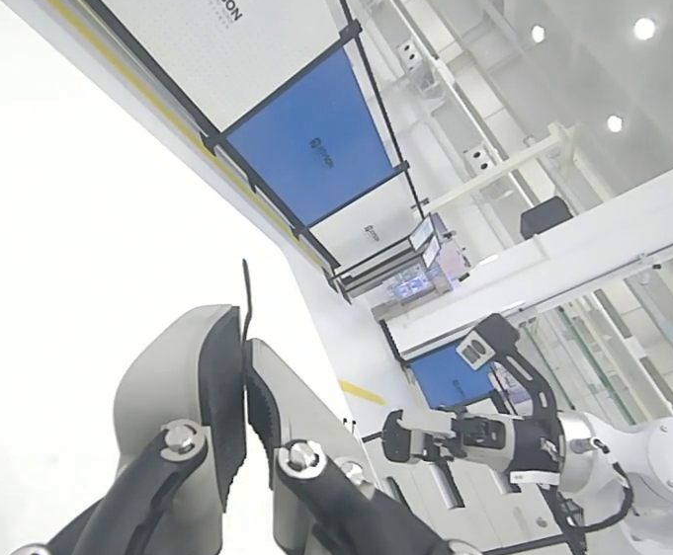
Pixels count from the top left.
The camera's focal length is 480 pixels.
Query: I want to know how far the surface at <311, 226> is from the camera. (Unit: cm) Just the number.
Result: 358
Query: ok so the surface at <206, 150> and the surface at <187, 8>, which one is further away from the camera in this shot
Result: surface at <206, 150>
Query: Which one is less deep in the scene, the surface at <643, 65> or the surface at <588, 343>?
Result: surface at <643, 65>
